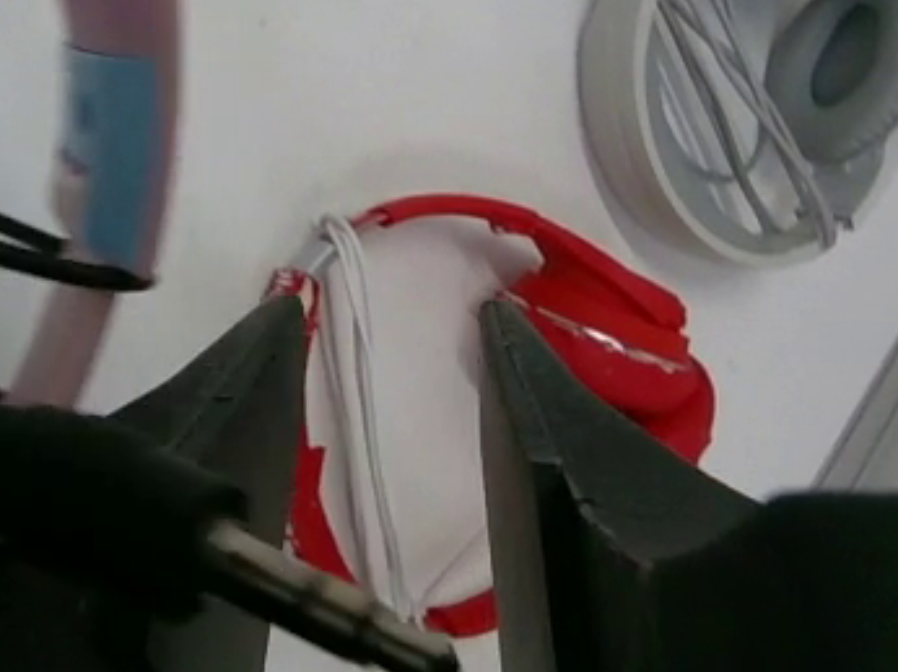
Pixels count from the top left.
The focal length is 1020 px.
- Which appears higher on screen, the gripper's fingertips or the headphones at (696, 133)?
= the headphones at (696, 133)
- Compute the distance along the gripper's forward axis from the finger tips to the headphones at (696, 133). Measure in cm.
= 28.6
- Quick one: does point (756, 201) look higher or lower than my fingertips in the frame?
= higher
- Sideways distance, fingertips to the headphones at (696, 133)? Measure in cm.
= right: 14.5
